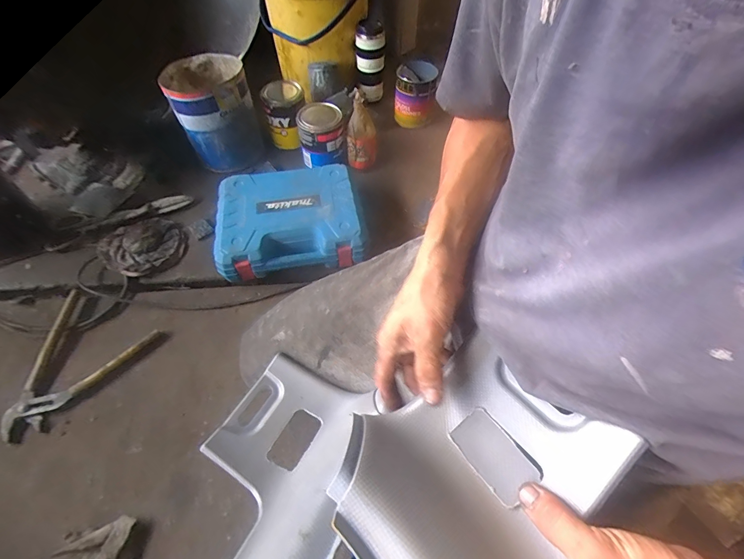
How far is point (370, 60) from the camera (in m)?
0.962
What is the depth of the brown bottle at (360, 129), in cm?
84.3
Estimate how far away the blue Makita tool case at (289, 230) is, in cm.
76.7
